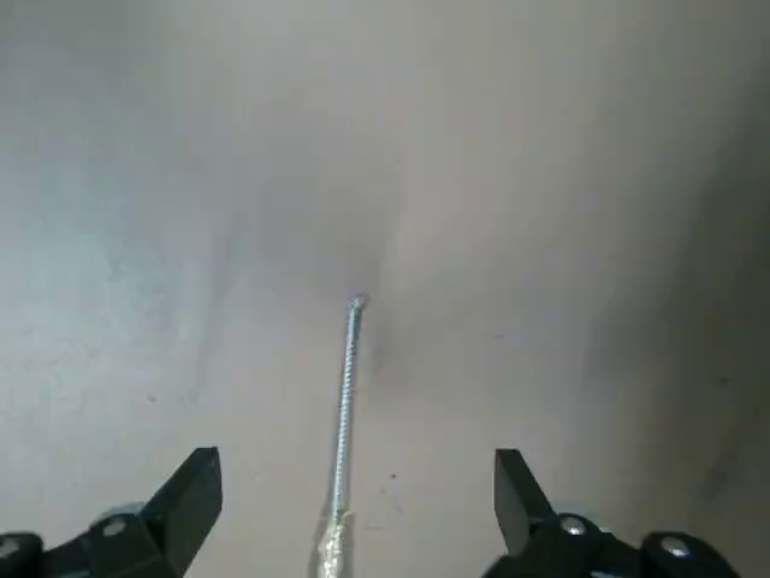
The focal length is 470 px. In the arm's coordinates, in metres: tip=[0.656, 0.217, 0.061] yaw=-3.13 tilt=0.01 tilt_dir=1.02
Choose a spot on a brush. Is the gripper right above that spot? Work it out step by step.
Brush: at (345, 399)
Spot straight below the gripper: (368, 398)
Error right in the picture ~ -0.010 m
Error up in the picture ~ 0.000 m
Picture right, in the arm's axes = (cos(yaw), sin(yaw)) = (cos(-3.13), sin(-3.13)) = (-1.000, -0.012)
Picture up, in the arm's axes = (-sin(yaw), cos(yaw)) = (0.012, -1.000)
Move = error right * picture right + error up * picture up = -0.010 * (-1.000, -0.012) + 0.000 * (0.012, -1.000) = (0.010, 0.000) m
Target = tip + move = (0.656, 0.217) + (0.010, 0.000) = (0.666, 0.217) m
Length of the move = sqrt(0.010**2 + 0.000**2) = 0.010 m
Lined up (within 0.02 m)? 0.010 < 0.02, so yes
